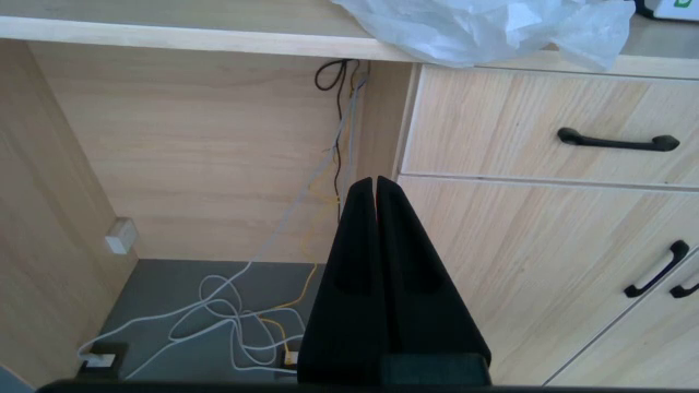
<question>How far is the shopping bag at pixel (x=493, y=26) from the drawer handle at pixel (x=618, y=143)? Round it.</question>
<answer>0.23 m</answer>
<question>Need depth of the drawer handle at pixel (x=618, y=143) from the camera. Round it.</question>
<answer>0.38 m</answer>
<question>Ranking the shopping bag at pixel (x=493, y=26) and the spot at (x=117, y=74) by distance from the camera, which comes out farther?</question>
<answer>The spot at (x=117, y=74)</answer>
<question>Of the two, the spot at (x=72, y=181) and the spot at (x=666, y=338), which one is farther back?</question>
<answer>The spot at (x=72, y=181)</answer>
<question>Work out which of the spot at (x=673, y=105) and the spot at (x=605, y=280) is closer to the camera.</question>
<answer>The spot at (x=673, y=105)</answer>
